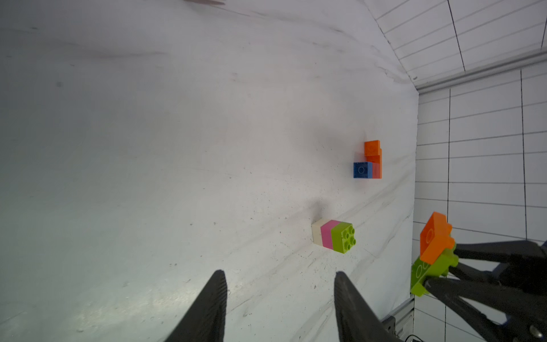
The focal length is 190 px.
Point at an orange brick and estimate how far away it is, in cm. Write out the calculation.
Location: (436, 240)
Edges: (424, 261), (447, 222)
Size in the image = √((447 - 424)² + (261 - 222)²) = 45 px
Actual size ≈ 3.9 cm
Depth = focal length × actual size / size in the image = 190 × 3.9 / 45 = 16.5 cm
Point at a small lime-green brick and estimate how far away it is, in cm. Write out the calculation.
Location: (342, 232)
Edges: (332, 239), (354, 236)
Size in the image = √((354 - 332)² + (239 - 236)²) = 22 px
Actual size ≈ 3.5 cm
Depth = focal length × actual size / size in the image = 190 × 3.5 / 22 = 30.2 cm
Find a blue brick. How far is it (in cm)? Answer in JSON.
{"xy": [361, 168], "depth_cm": 40.6}
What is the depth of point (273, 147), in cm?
26.8
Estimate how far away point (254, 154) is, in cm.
24.7
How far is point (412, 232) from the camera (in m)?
0.697
